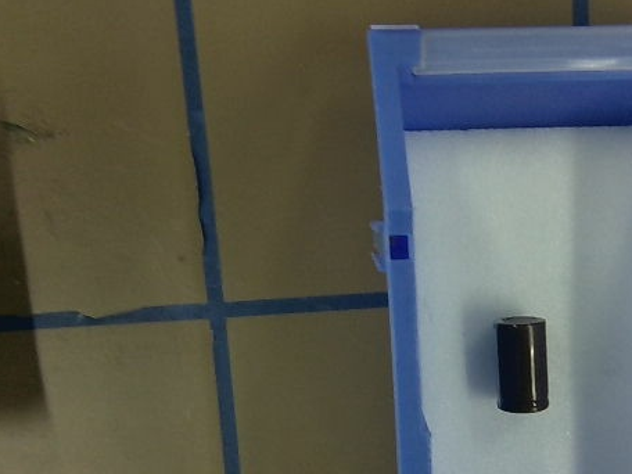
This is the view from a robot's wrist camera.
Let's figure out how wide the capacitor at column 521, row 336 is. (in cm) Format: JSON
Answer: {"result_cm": 2.8}
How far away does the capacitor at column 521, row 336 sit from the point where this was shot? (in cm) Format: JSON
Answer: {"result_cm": 37.6}
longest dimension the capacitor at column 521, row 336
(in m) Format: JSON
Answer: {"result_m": 0.057}
